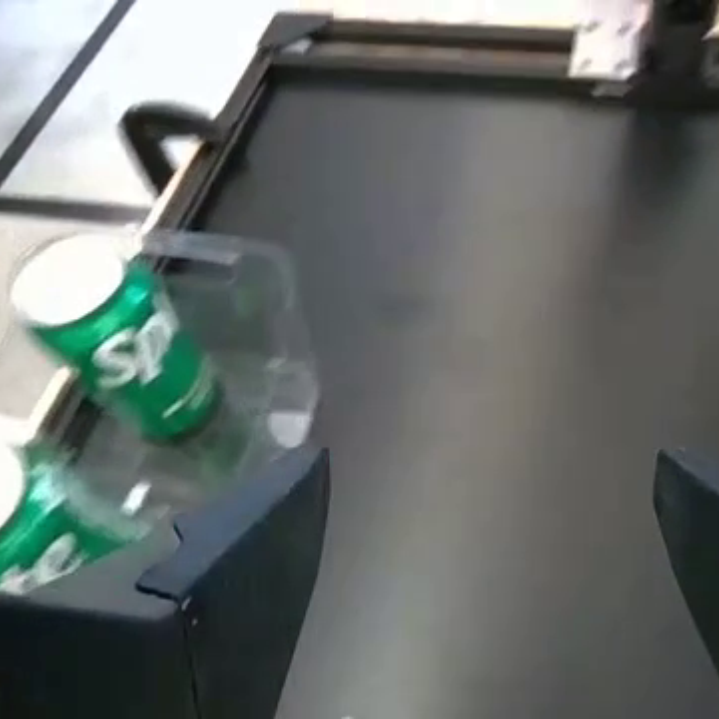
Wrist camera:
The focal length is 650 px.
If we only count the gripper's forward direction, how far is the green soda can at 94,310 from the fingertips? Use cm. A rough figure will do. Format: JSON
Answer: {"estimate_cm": 21}
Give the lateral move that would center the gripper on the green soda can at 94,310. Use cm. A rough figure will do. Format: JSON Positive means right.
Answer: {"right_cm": -18}
